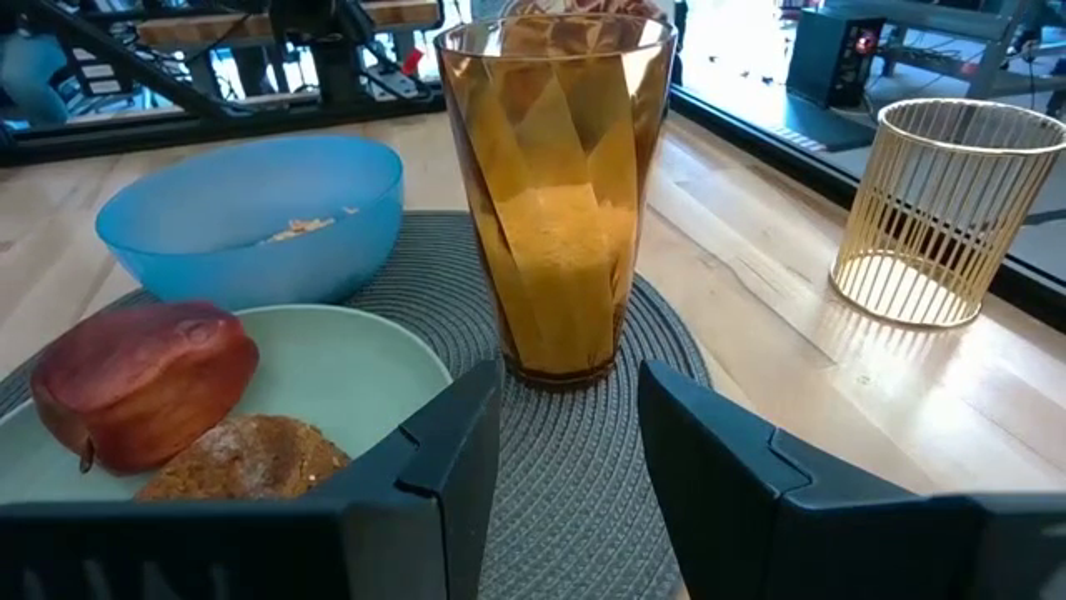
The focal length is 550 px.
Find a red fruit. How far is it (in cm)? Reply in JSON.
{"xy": [142, 375], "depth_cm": 20.5}
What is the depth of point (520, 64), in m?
0.167
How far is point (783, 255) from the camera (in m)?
0.365
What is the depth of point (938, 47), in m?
2.550
